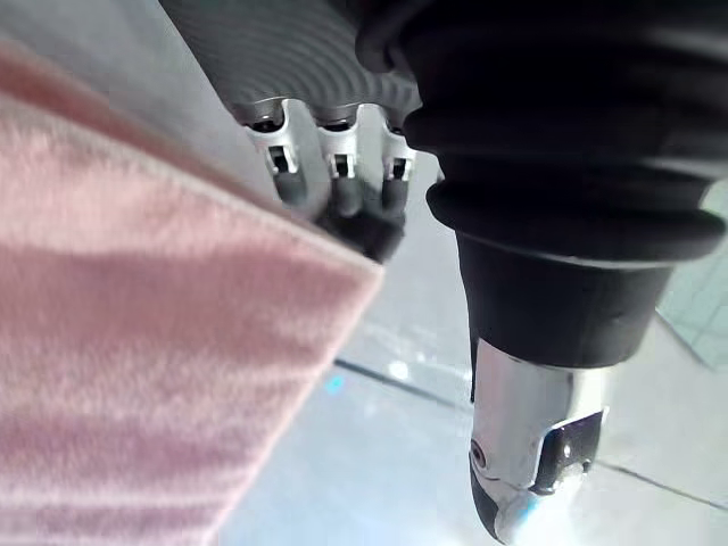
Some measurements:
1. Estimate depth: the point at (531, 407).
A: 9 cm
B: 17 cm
A: 9 cm
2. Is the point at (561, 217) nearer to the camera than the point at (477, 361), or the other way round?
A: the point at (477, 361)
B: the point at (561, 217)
B: the point at (561, 217)
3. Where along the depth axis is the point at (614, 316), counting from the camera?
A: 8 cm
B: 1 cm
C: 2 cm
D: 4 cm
A: 8 cm
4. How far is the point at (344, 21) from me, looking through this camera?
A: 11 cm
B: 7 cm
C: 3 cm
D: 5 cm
B: 7 cm
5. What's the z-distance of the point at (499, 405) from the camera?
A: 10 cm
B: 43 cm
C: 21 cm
A: 10 cm
